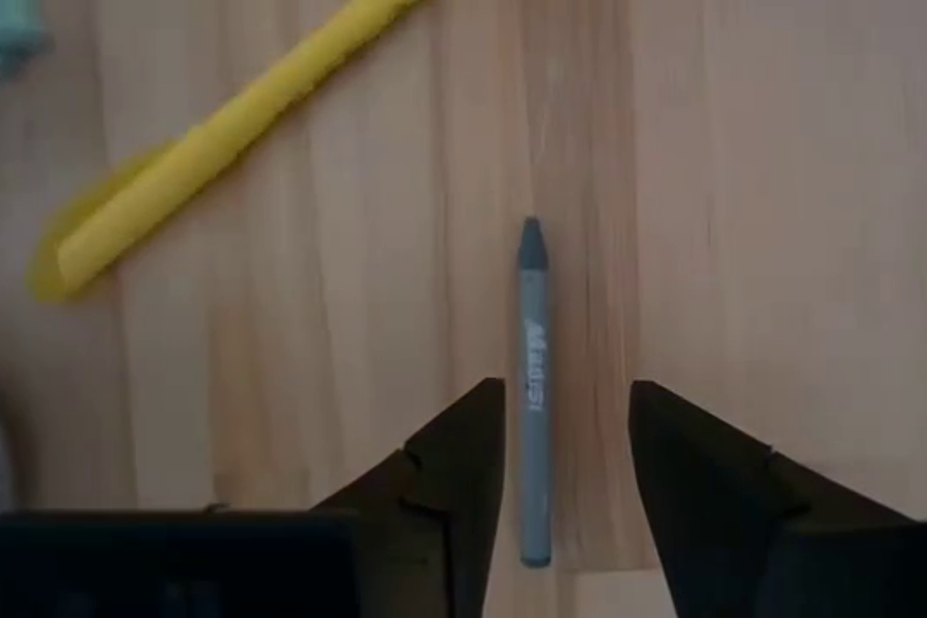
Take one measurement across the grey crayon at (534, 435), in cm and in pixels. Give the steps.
Physical size ≈ 9.0 cm
Edges: (533, 218), (536, 567)
Size in the image = sqrt((536 - 533)^2 + (567 - 218)^2) = 349 px
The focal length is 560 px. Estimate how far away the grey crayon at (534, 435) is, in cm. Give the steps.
Distance from the camera = focal length * physical size / size in the image = 560 * 9.0 / 349 = 14.4 cm
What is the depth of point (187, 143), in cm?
14.0
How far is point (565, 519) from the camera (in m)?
0.145
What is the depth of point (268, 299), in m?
0.147
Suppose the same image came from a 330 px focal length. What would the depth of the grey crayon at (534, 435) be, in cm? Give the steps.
Distance from the camera = focal length * physical size / size in the image = 330 * 9.0 / 349 = 8.5 cm
